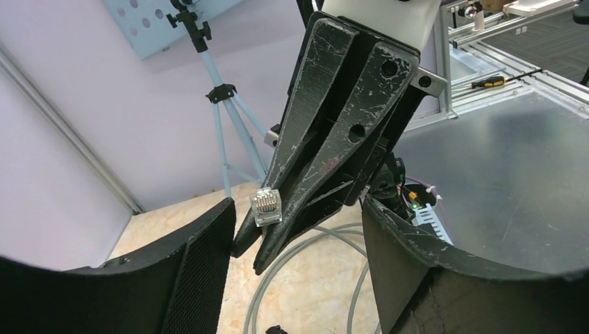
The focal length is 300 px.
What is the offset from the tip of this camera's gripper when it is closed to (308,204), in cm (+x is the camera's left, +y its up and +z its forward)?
(-0.5, 0.0, 0.5)

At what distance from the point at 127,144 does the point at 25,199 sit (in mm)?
270

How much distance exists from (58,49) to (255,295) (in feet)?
2.437

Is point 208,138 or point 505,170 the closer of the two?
point 505,170

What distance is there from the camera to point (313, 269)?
22.87 inches

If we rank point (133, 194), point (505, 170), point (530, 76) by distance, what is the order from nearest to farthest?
point (505, 170), point (530, 76), point (133, 194)

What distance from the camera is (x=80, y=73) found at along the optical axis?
0.755 meters

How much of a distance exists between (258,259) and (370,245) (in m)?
0.051

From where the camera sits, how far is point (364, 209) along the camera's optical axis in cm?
14.4

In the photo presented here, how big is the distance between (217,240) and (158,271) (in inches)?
1.80

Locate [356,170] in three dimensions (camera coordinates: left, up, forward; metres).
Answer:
(-0.033, -0.002, 0.172)

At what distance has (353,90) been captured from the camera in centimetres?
14.2

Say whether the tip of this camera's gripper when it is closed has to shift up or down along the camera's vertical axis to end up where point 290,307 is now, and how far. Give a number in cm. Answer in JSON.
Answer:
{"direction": "down", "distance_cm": 23.0}

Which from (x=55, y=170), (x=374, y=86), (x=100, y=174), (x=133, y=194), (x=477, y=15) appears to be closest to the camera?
(x=374, y=86)

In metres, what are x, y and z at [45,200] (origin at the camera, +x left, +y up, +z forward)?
(0.632, -0.084, 0.738)

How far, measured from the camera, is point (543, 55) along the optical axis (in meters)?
2.223

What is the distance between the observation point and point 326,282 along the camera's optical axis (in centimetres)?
55.0

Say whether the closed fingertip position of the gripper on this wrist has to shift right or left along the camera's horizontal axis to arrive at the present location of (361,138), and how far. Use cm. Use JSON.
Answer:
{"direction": "right", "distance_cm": 3.0}

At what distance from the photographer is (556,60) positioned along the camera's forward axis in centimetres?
210.8

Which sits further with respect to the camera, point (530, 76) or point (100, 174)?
point (100, 174)

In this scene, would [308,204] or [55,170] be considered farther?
[55,170]

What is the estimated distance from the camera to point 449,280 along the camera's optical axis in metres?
0.064

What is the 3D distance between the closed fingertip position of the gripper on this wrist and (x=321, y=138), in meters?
0.037

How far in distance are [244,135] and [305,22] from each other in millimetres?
323

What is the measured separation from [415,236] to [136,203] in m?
1.091

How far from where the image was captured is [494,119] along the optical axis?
74.7 cm

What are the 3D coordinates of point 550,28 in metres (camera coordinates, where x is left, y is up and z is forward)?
(-2.116, 1.168, 2.503)
